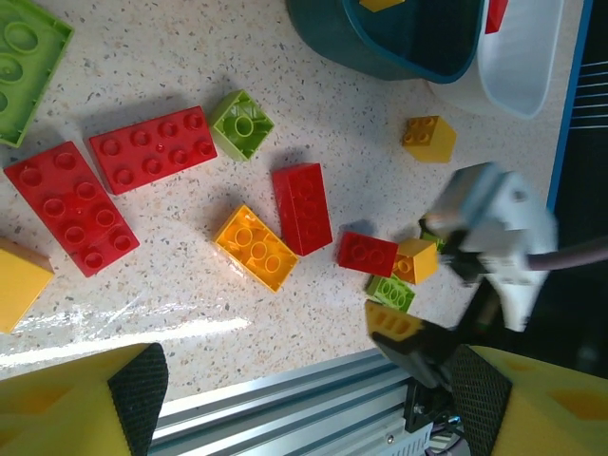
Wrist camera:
How far must the end effector move forward until its tips are level with the metal rail at (x=286, y=399) (inches)? A rough figure will do.
Answer: That'd be 6 inches.
Tell me whether the metal rail at (x=286, y=399) is left or right of the end effector.
Answer: Left!
How much do I need to move up or down, in my own frame, to center the gripper on the metal rail at (x=286, y=399) (inches)? A rough figure will do.
Answer: 8 inches down in the wrist view.
